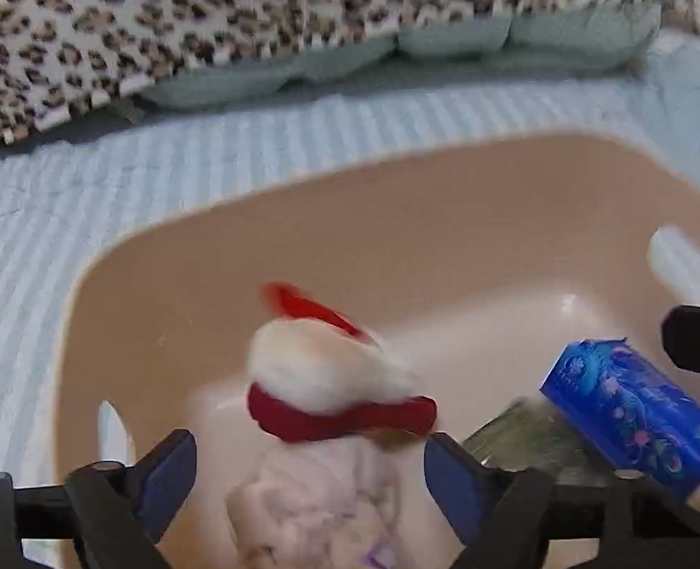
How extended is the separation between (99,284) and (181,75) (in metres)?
0.374

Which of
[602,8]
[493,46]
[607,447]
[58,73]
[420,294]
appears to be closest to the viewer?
[607,447]

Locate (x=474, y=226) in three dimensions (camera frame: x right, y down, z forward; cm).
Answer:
(6.8, -3.2, 28.2)

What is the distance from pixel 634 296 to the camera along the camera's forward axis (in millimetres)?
282

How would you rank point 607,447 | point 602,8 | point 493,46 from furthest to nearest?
point 493,46 > point 602,8 > point 607,447

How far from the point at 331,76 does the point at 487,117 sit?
19.0 cm

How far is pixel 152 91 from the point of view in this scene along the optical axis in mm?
511

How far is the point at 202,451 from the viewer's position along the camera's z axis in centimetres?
25.2

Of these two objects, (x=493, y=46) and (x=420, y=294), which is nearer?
(x=420, y=294)

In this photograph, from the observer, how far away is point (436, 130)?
18.96 inches

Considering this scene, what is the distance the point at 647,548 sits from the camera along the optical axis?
0.062 meters

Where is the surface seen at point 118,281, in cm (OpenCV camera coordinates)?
(-10.0, -0.2, 21.3)

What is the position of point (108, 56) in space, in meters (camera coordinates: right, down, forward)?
(-0.238, -0.234, 0.456)

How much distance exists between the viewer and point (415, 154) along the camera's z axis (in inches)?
9.76

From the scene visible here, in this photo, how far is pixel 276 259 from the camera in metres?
0.251

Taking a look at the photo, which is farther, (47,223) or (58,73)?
(58,73)

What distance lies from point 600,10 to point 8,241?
660mm

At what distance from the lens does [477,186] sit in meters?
0.269

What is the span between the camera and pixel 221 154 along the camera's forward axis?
463 mm

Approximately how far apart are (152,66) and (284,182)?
13.56 inches

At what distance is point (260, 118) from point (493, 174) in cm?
31.7

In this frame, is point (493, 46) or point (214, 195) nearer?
point (214, 195)

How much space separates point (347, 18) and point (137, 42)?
8.31 inches
